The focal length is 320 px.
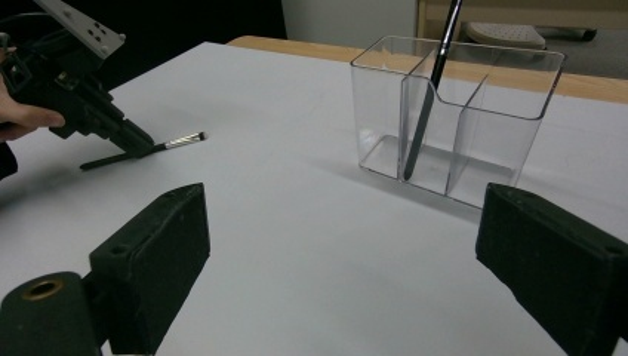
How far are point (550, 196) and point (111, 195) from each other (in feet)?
1.302

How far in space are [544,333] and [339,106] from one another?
0.949ft

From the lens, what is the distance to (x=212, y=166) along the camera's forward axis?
0.338 meters

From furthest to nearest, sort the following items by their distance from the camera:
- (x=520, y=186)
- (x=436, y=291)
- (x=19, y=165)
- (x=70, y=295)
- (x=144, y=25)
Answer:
(x=144, y=25) > (x=19, y=165) > (x=520, y=186) > (x=436, y=291) > (x=70, y=295)

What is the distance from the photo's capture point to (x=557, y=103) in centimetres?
32.8

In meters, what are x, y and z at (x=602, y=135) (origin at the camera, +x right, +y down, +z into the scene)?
(0.257, -0.037, 0.285)

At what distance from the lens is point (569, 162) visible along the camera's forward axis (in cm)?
26.8

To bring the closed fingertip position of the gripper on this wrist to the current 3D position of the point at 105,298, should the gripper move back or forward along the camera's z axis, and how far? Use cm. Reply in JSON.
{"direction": "back", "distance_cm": 5.3}

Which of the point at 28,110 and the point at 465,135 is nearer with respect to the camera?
the point at 465,135

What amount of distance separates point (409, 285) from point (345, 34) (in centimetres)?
161.0

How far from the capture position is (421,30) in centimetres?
140.2

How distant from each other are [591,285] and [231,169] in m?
0.302

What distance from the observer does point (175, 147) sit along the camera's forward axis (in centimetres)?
37.7

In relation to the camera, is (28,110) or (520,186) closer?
(520,186)

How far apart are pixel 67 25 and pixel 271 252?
0.847ft

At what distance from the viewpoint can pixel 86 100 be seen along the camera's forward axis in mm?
327

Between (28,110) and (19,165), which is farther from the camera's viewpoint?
(19,165)

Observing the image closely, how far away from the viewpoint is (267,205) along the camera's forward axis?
285 mm

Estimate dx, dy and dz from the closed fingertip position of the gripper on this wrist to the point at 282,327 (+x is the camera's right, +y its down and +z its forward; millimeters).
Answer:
(-28, 88, 91)

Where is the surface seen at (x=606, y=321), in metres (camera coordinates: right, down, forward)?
(0.057, 0.028, 0.062)

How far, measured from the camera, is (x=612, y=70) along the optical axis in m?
1.420

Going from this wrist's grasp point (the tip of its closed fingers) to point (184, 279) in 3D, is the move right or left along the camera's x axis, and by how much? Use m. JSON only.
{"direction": "left", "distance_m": 0.040}

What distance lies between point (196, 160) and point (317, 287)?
0.675ft

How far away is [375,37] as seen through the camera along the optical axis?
5.057ft

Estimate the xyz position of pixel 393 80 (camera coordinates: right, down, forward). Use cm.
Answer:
(5.5, -6.6, 21.9)

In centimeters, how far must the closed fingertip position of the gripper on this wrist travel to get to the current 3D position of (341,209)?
15.8

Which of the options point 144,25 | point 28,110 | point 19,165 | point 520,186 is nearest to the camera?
point 520,186
